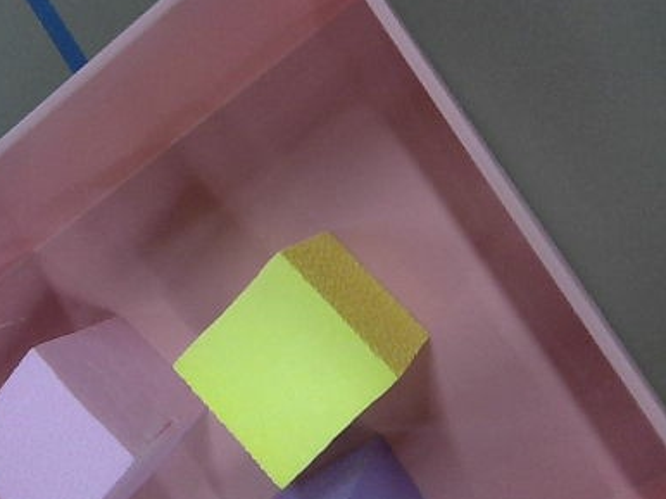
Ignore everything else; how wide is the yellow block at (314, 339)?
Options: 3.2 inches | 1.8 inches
3.2 inches
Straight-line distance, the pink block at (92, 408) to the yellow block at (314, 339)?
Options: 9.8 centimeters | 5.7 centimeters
9.8 centimeters
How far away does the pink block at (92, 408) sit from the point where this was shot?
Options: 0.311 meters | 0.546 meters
0.311 meters
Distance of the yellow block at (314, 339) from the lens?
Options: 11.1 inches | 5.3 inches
11.1 inches
